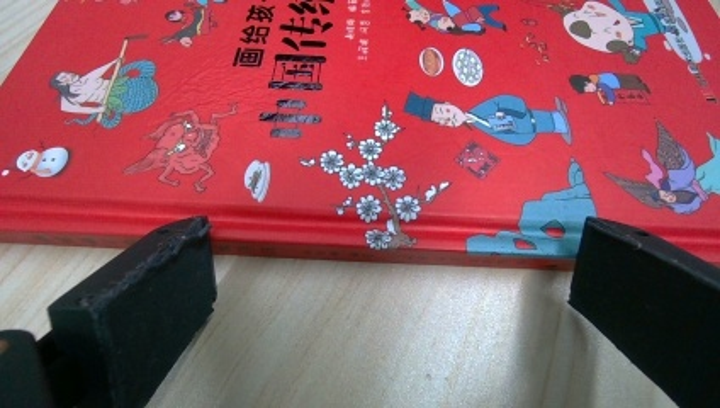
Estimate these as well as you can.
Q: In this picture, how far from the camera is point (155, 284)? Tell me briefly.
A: Point (155, 284) sits about 6.0 cm away.
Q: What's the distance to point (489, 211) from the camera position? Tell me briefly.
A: The depth is 9.3 cm.
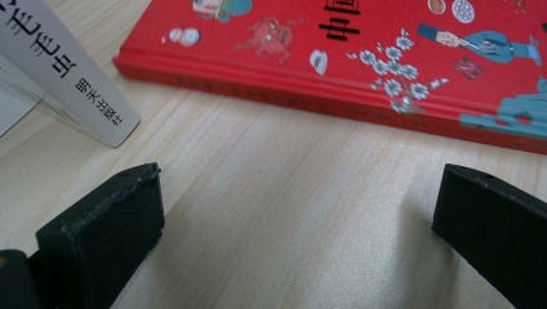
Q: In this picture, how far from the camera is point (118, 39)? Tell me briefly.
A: Point (118, 39) sits about 13.8 cm away.
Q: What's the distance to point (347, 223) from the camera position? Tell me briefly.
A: The depth is 9.8 cm.
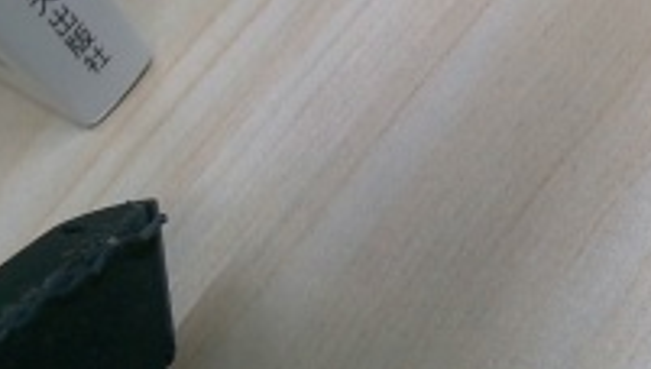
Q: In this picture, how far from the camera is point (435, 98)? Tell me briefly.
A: Point (435, 98) sits about 11.2 cm away.
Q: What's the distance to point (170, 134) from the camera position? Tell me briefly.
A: The depth is 11.7 cm.
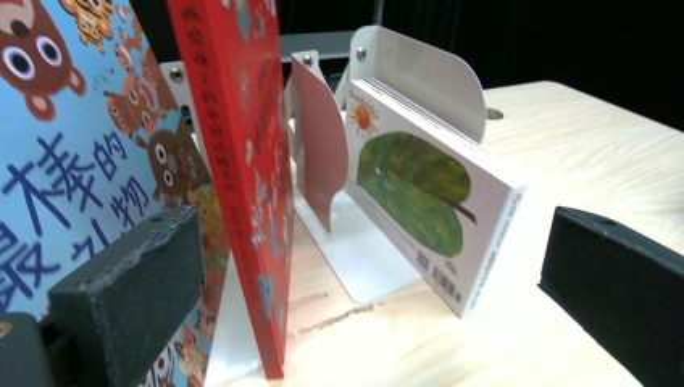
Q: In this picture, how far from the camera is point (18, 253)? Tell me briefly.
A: Point (18, 253) sits about 11.6 cm away.
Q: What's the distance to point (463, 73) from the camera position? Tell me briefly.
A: The depth is 22.5 cm.
